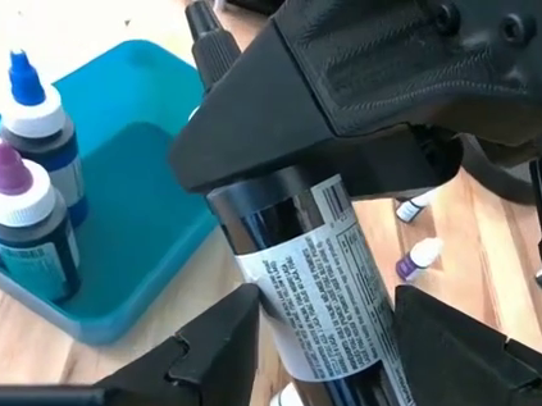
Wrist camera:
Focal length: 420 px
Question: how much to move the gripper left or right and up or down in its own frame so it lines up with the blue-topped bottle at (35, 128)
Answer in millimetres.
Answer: Left: 137 mm, up: 35 mm.

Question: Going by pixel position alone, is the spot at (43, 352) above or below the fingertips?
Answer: Below.

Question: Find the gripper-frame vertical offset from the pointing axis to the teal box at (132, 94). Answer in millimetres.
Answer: Up: 48 mm.

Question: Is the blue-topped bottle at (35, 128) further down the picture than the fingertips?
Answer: No.

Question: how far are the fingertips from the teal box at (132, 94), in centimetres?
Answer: ~27.7 cm.

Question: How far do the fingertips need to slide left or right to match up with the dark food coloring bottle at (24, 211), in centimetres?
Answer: Left: 12.4 cm.

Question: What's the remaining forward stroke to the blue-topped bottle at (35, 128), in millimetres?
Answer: ~107 mm.

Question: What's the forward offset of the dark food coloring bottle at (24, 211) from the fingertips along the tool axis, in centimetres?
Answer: ~6.8 cm.

